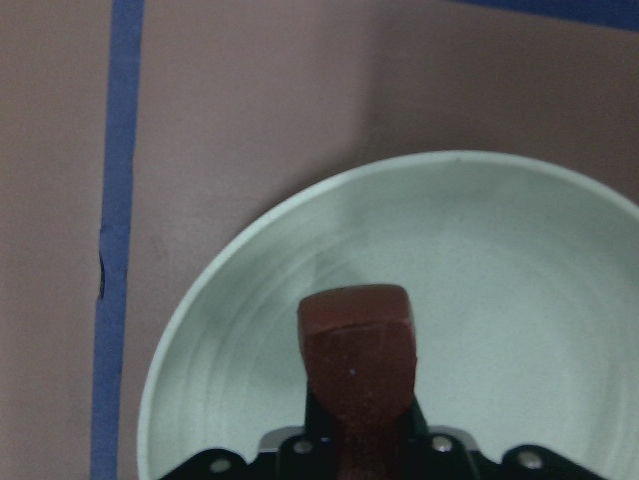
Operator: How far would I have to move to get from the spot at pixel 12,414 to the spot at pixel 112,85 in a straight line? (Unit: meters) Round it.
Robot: 0.13m
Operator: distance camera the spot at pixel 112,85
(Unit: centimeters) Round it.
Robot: 15cm
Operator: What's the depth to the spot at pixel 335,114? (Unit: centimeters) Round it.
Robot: 15cm
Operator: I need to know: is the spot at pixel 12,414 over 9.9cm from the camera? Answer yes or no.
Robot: yes
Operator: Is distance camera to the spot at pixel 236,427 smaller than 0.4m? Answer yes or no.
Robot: yes
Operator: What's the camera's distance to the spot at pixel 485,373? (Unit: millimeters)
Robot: 171mm
